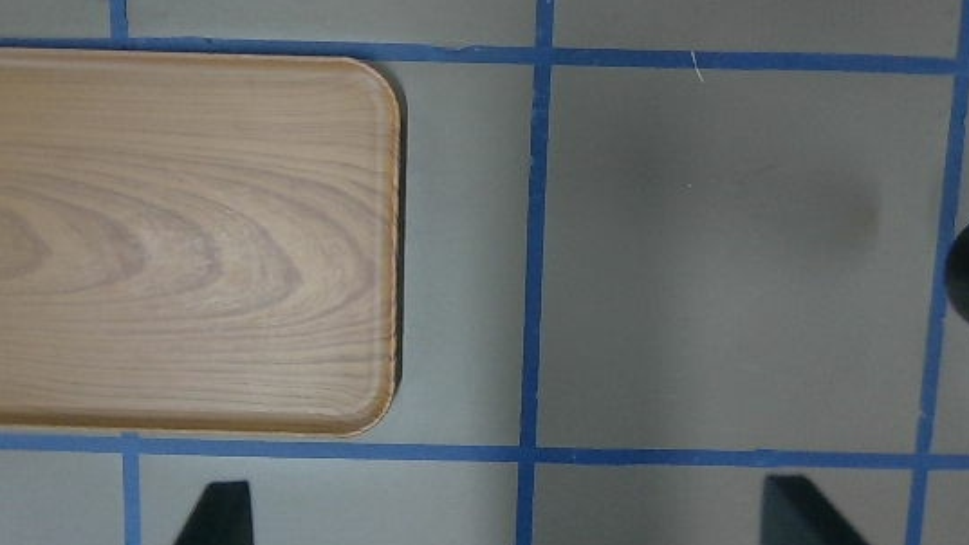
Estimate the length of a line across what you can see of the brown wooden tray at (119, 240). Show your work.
Actual span ≈ 22.4 cm
Opposite edges: (123, 427), (133, 54)
Span in the image = sqrt((133 - 123)^2 + (427 - 54)^2) = 373 px
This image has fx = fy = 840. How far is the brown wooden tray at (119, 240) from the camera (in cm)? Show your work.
Depth = focal length * actual span / span in the image = 840 * 22.4 / 373 = 50.4 cm
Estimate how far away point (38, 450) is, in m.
0.512
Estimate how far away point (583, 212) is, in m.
0.493
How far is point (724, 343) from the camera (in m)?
0.504
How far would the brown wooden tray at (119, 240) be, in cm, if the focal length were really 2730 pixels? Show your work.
Depth = focal length * actual span / span in the image = 2730 * 22.4 / 373 = 163.9 cm
